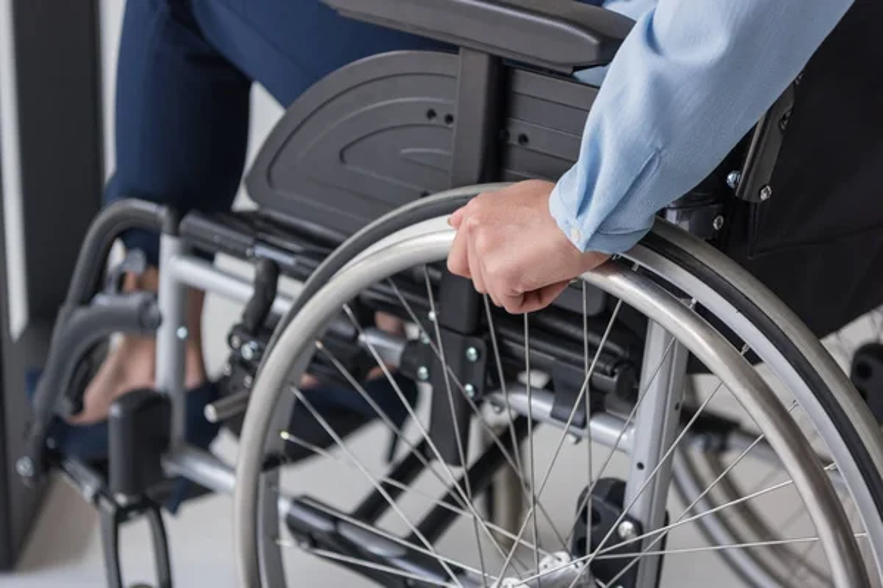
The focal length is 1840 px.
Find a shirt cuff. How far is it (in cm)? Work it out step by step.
Position in the image: (587, 235)
Edge pixels: (549, 210), (629, 249)
Span in pixels = √((629 − 549)² + (249 − 210)²) = 89 px
Actual span ≈ 9.0 cm
Distance from the camera = focal length × actual span / span in pixels = 1840 × 9.0 / 89 = 186.1 cm
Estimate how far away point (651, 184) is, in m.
1.82
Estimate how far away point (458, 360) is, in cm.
219.8
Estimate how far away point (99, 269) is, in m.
2.66
